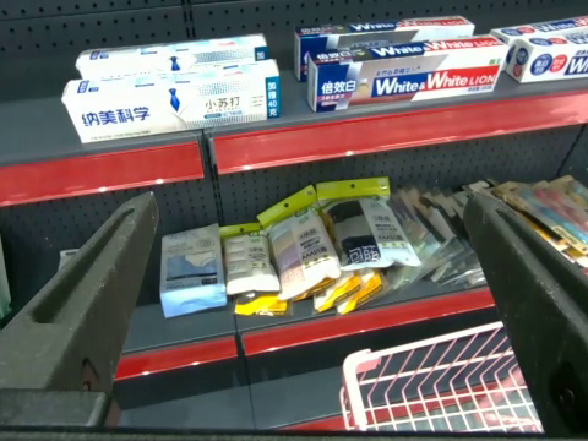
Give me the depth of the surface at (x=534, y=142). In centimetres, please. 95 centimetres.
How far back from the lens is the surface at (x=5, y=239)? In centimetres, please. 79 centimetres.
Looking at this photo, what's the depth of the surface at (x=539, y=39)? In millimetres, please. 504 millimetres.
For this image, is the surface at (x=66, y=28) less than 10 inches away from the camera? No.
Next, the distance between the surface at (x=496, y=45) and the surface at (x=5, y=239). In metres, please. 0.90 metres.
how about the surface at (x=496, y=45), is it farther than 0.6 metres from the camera No.
